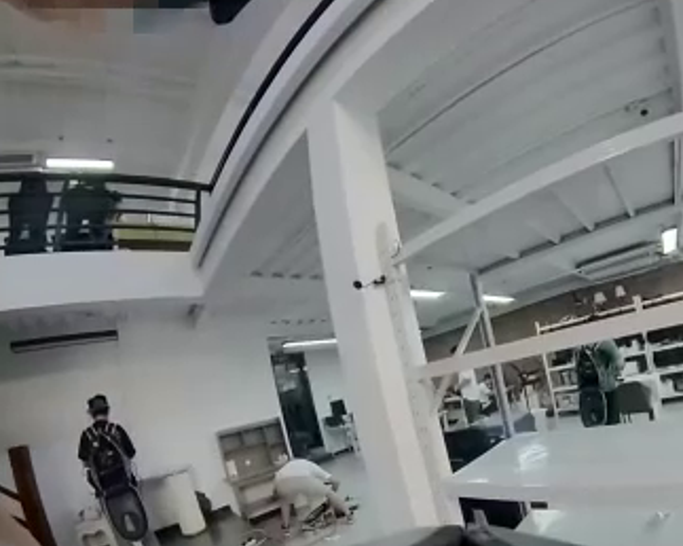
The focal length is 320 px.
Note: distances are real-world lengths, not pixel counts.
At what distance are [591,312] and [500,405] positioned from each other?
12.971ft

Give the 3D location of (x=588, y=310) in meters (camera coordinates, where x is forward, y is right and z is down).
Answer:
(3.919, 3.683, 0.360)

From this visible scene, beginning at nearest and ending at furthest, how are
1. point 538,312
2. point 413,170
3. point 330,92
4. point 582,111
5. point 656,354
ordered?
point 330,92, point 582,111, point 413,170, point 656,354, point 538,312

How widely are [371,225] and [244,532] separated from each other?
3197 mm

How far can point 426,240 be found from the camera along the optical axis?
1061 mm

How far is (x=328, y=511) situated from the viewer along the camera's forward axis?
3.229 metres

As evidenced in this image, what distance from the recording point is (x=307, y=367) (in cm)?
530.0

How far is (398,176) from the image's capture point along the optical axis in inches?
95.98

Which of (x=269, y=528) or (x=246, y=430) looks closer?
(x=269, y=528)

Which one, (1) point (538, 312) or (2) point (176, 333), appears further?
(1) point (538, 312)

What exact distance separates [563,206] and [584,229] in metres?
0.341

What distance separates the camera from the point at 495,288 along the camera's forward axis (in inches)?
181.46

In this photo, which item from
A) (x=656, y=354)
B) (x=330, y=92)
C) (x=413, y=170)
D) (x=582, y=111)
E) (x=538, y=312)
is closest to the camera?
(x=330, y=92)

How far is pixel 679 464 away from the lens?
1.309 feet

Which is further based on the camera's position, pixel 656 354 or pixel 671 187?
pixel 656 354

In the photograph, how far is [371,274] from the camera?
1.203 m

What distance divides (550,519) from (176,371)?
14.323ft

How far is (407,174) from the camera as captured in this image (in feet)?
8.072

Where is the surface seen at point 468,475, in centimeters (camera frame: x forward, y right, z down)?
(91.7, 41.5, 70.8)

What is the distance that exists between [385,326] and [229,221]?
179.4 cm

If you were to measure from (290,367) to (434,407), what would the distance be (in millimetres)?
4334

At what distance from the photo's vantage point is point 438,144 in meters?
2.159

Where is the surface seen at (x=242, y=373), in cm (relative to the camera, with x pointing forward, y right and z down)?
(443.1, -140.8, 129.0)
